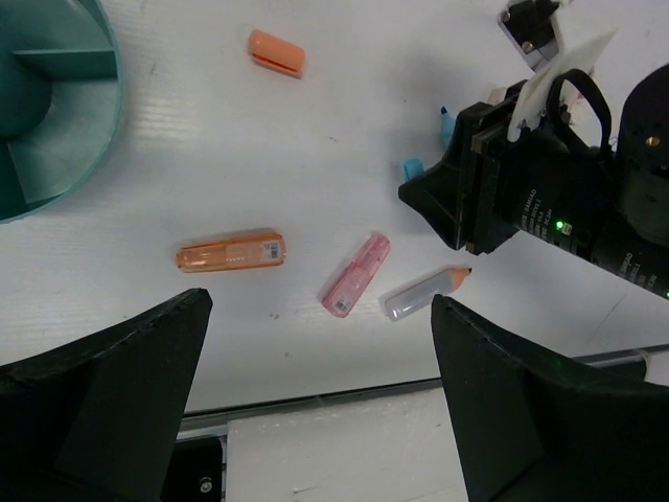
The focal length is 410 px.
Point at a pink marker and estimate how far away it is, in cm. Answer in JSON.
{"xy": [349, 287], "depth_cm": 37.2}
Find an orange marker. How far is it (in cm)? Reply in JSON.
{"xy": [273, 52], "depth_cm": 29.5}
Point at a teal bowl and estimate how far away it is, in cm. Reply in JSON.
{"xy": [61, 89], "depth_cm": 24.7}
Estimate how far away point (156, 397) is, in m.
0.11
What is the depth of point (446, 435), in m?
0.47
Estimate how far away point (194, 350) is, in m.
0.14
